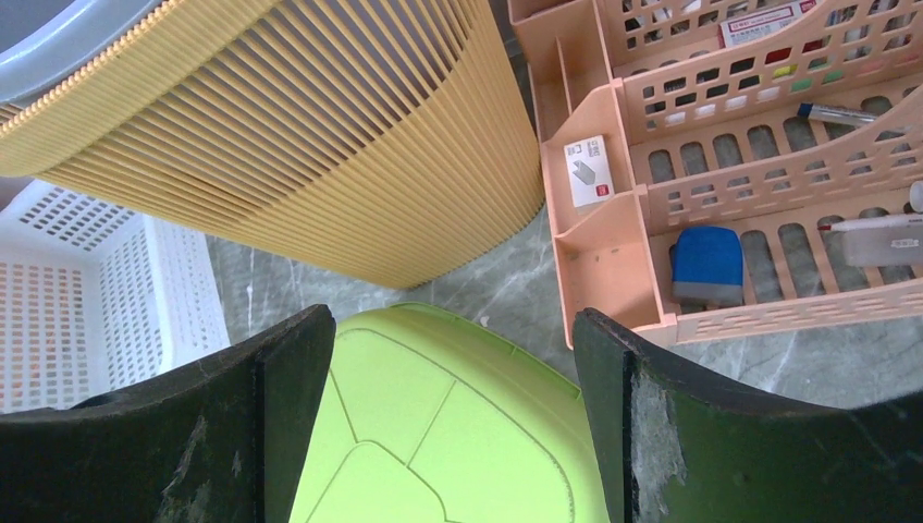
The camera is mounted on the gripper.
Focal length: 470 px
[request] For alignment with the blue block at <708, 266>, is a rightward move of the end effector required?
[reply] yes
[request] Looking at this photo, what's the depth of the blue block at <708, 266>? Roughly is fine. Reply in plain English.
[reply] It's 32 cm away.
